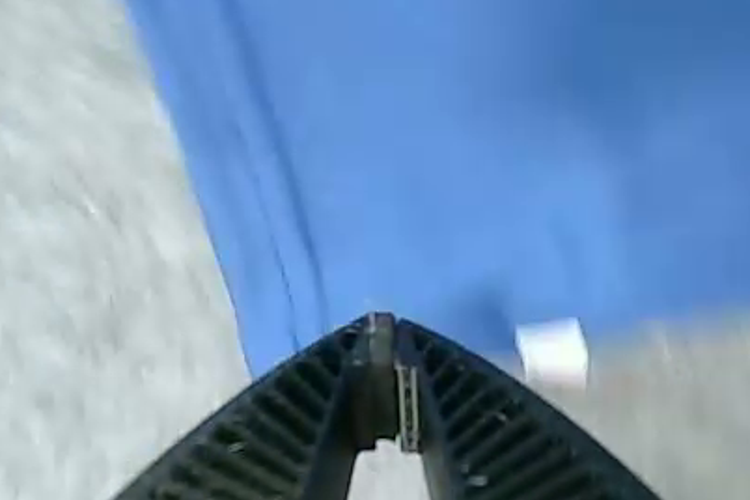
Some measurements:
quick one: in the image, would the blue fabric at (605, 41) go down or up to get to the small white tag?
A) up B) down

B) down

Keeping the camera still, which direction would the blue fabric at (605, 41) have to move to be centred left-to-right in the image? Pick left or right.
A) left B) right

A) left

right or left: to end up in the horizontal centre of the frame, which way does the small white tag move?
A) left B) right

A) left

